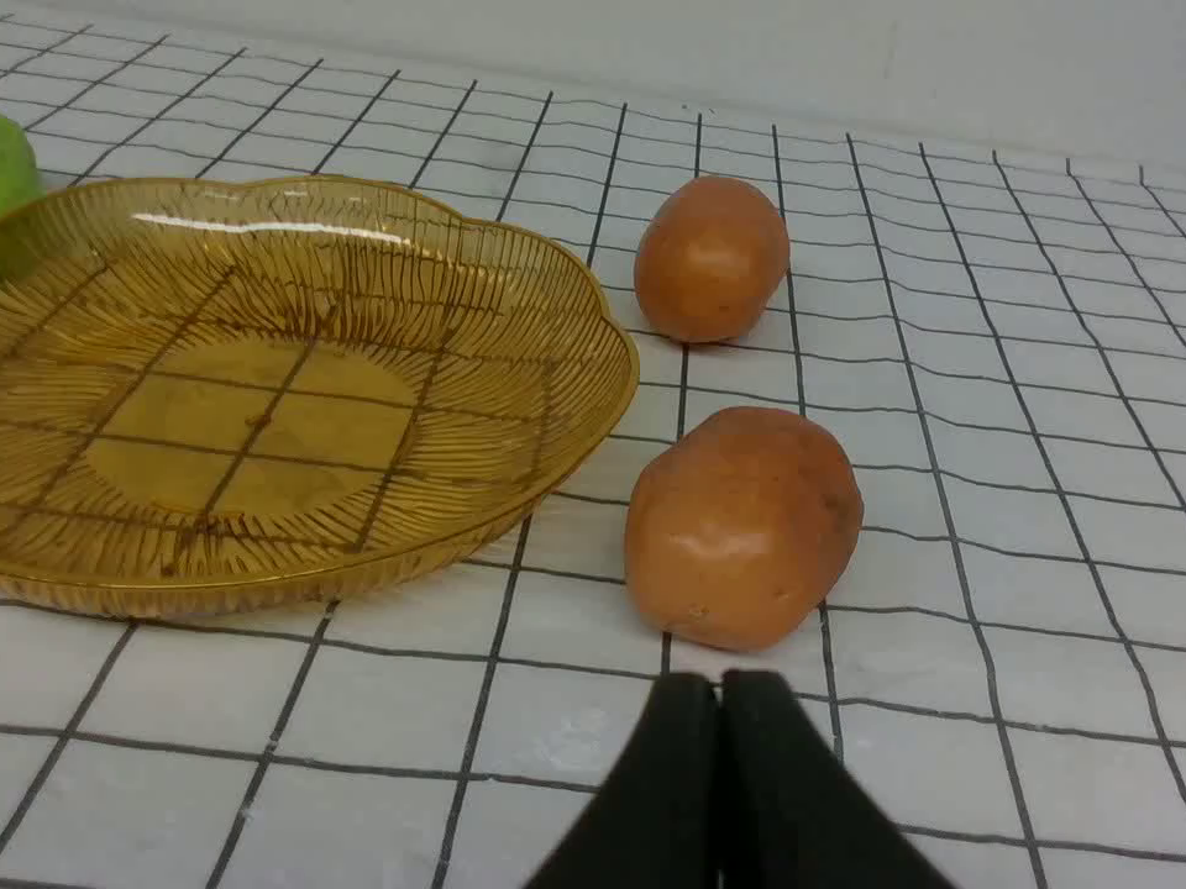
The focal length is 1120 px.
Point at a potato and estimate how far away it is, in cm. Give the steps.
Position in the image: (744, 516)
Opposite edges: (708, 645), (774, 409)
Span in the image = √((774 - 708)² + (645 - 409)²) = 245 px
Real span ≈ 7.0 cm
Depth = focal length · real span / span in the image = 1120 · 7.0 / 245 = 32.0 cm
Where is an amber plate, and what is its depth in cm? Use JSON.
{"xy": [240, 393], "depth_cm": 40.1}
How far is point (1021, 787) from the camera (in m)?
0.300
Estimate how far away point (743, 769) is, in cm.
9.4
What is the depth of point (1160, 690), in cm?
33.7
